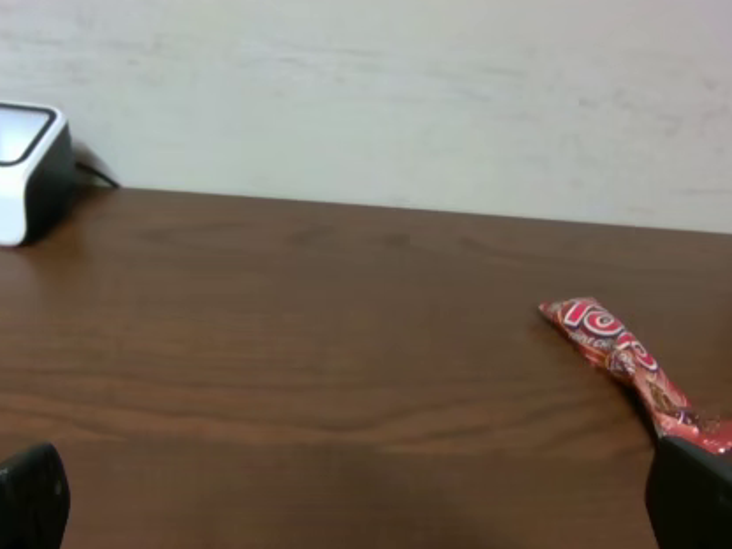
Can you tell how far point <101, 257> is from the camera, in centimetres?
The distance from the camera to point <101, 257> is 46.1 cm.

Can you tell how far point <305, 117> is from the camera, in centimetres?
The distance from the camera to point <305, 117> is 56.6 cm.

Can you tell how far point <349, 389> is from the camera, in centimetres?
The distance from the camera to point <349, 389> is 36.1 cm.

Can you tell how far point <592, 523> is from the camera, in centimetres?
The distance from the camera to point <592, 523> is 29.3 cm.

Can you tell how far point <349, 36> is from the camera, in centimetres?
The distance from the camera to point <349, 36> is 53.3 cm.

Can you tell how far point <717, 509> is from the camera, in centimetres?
The distance from the camera to point <717, 509> is 8.0 cm.

